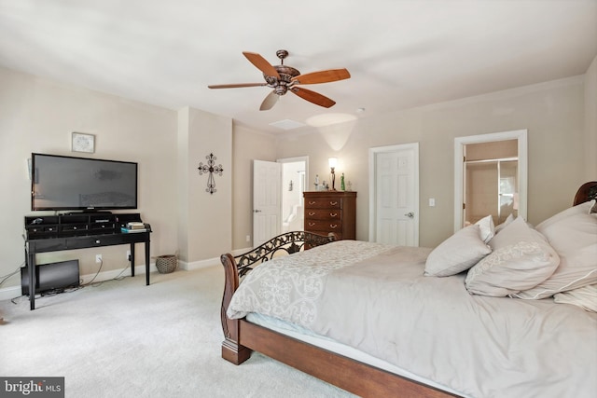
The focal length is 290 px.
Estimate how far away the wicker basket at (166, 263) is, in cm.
434.4
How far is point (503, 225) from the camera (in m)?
2.061
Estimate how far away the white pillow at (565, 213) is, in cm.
176.2
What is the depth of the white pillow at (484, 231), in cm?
194.3
